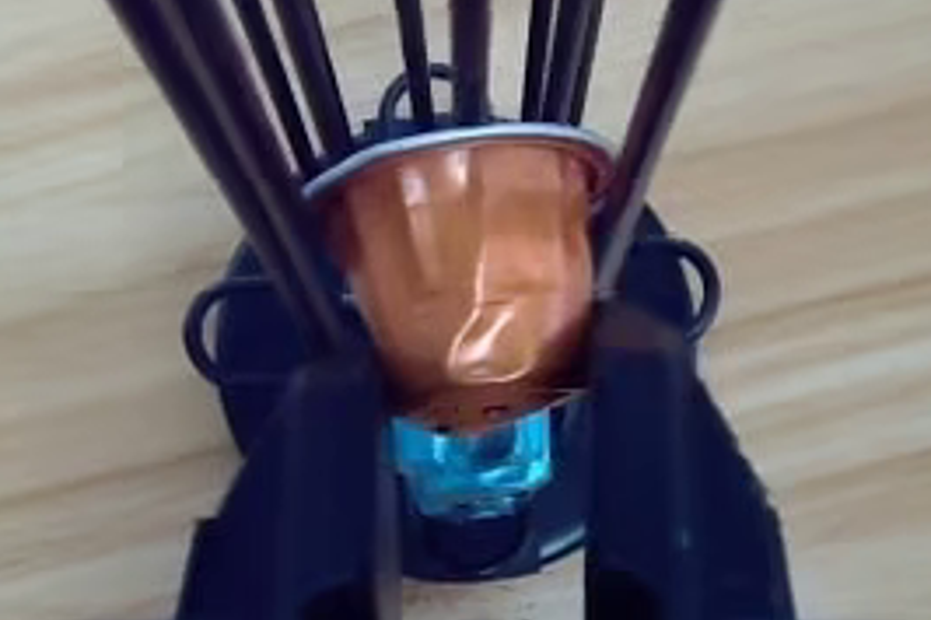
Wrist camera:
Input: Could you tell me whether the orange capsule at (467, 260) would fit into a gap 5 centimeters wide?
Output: Yes
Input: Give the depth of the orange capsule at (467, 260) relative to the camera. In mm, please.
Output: Its depth is about 103 millimeters.
